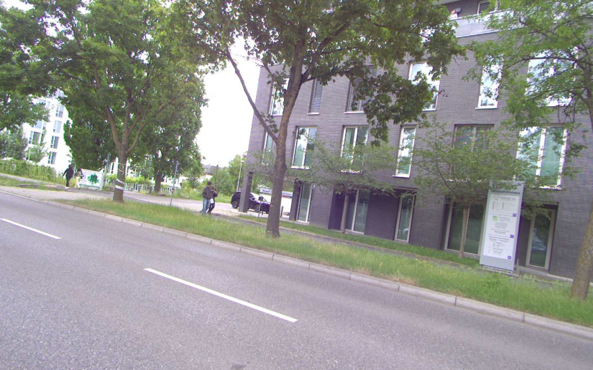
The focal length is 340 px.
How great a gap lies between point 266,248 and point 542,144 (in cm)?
1363

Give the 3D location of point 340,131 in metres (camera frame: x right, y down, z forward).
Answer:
(2.62, -3.11, 20.57)

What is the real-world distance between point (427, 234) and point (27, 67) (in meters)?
19.8

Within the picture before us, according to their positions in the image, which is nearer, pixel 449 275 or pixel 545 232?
pixel 449 275

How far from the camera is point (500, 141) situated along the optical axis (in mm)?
14437

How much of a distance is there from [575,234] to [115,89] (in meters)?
21.0

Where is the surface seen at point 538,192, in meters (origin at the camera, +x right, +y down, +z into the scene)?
(8.50, 0.25, 12.05)

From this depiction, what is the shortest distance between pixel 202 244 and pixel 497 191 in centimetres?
1010

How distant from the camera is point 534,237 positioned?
15.9m

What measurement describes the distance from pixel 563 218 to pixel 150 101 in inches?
734

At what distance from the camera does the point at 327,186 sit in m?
16.7

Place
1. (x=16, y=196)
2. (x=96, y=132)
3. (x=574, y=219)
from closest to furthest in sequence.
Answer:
(x=574, y=219) → (x=16, y=196) → (x=96, y=132)

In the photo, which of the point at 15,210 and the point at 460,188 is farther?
the point at 460,188

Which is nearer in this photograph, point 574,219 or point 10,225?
point 10,225

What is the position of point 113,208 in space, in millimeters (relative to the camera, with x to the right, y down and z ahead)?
(-7047, 868, 12805)

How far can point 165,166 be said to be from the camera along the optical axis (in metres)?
32.6

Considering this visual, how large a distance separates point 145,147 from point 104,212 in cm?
2188

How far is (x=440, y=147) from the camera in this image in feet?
47.6

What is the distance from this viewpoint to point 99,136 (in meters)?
27.2

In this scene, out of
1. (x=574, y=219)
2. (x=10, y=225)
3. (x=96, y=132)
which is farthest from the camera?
(x=96, y=132)

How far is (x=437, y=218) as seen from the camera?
16.8 metres

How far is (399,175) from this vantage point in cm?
1840

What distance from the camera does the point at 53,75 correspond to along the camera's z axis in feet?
52.8
